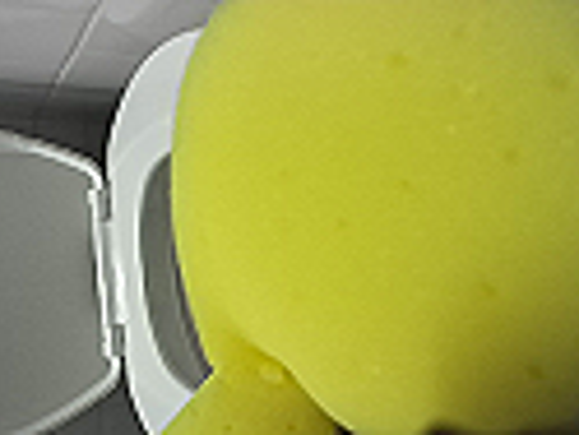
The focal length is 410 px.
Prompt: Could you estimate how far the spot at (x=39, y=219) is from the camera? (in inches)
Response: 19.6 inches

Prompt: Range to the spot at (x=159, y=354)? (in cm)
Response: 43.6 centimeters

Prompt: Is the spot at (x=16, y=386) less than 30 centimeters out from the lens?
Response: no

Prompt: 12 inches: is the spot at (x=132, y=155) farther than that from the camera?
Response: yes

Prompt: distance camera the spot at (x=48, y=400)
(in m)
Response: 0.474 meters

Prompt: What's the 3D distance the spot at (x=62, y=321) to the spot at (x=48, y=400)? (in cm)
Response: 8.8 centimeters

